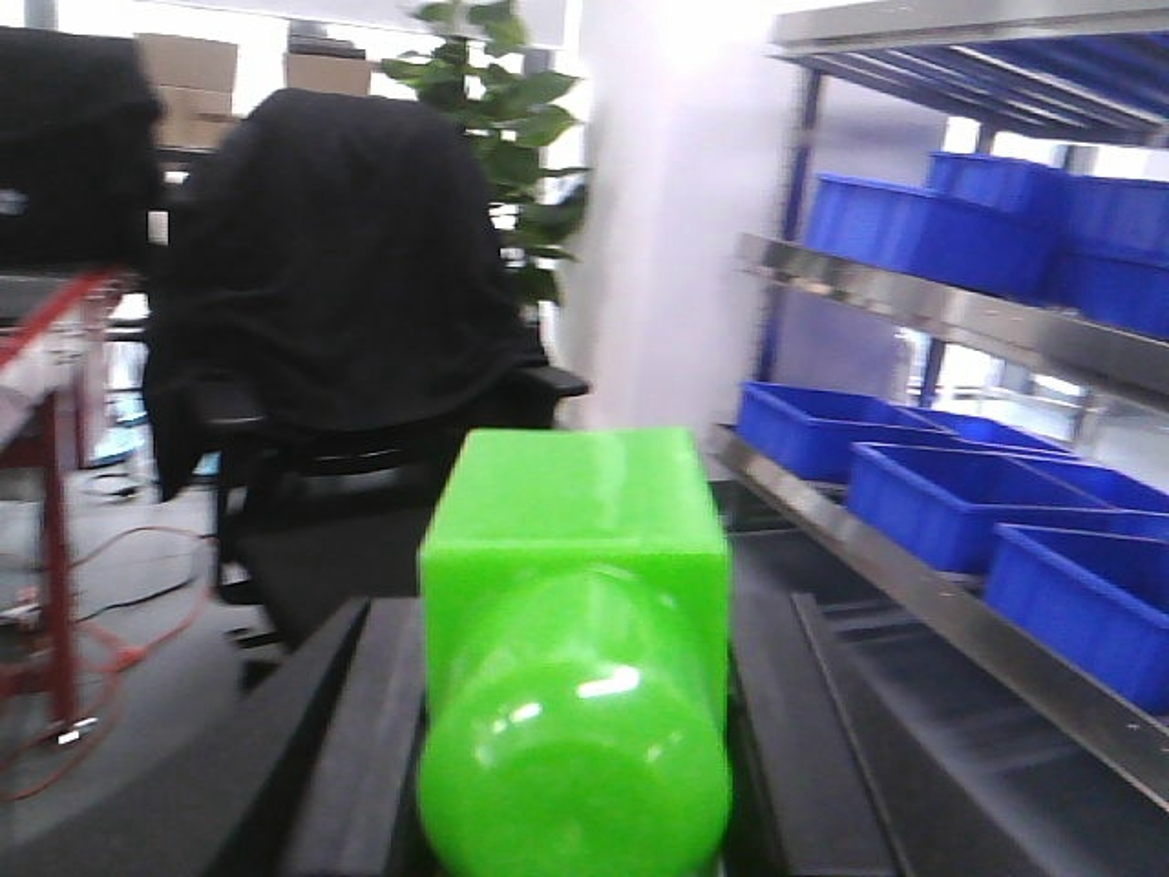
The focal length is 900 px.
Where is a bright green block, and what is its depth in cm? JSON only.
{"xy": [576, 549], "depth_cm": 8.7}
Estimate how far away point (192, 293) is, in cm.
149.7
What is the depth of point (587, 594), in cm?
8.4
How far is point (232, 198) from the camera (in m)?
1.48
